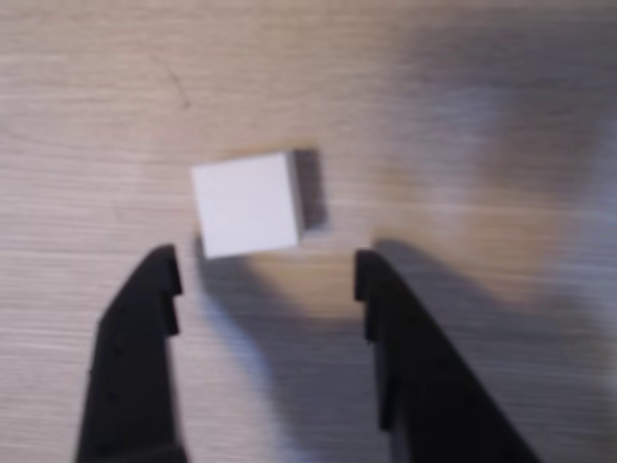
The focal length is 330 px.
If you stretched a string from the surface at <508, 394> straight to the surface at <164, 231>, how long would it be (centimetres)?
approx 15 centimeters
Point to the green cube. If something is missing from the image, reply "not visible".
not visible
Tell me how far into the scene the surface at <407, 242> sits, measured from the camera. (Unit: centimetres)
Somewhere near 14 centimeters.
